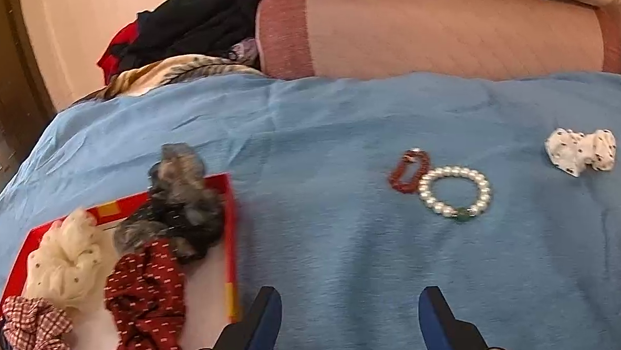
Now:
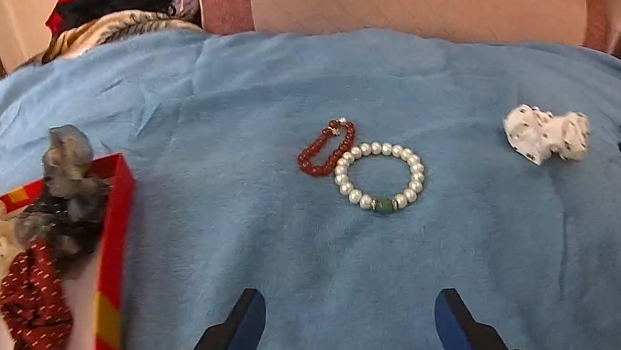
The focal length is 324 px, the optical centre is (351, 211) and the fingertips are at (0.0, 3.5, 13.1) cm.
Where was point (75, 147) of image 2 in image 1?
[191, 162]
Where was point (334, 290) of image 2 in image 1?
[433, 279]
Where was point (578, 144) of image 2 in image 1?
[607, 155]
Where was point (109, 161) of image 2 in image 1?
[216, 179]
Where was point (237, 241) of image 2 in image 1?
[351, 243]
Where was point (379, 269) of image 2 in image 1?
[465, 263]
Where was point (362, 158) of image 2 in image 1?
[438, 178]
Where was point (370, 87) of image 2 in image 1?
[433, 122]
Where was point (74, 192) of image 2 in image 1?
[197, 199]
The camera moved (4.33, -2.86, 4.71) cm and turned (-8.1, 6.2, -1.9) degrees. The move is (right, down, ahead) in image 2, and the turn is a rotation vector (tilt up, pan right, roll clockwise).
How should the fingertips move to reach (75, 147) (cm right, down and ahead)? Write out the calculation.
Same point in image 1: (191, 162)
Lens distortion: too large to triangulate
Estimated depth ≈ 15.8 cm
Right of the camera ≈ -18.8 cm
Down from the camera ≈ -4.4 cm
Offset = (right, down, depth) - fingertips = (-18.8, -4.4, 15.8) - (0.0, 3.5, 13.1) = (-18.8, -7.9, 2.7) cm
Is that point where the fingertips would close? no
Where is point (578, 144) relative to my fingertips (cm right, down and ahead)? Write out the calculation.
Same point in image 1: (607, 155)
Lens distortion: too large to triangulate
Estimated depth ≈ 22.7 cm
Right of the camera ≈ 19.8 cm
Down from the camera ≈ -5.8 cm
Offset = (right, down, depth) - fingertips = (19.8, -5.8, 22.7) - (0.0, 3.5, 13.1) = (19.8, -9.3, 9.6) cm
Is that point where the fingertips would close? no
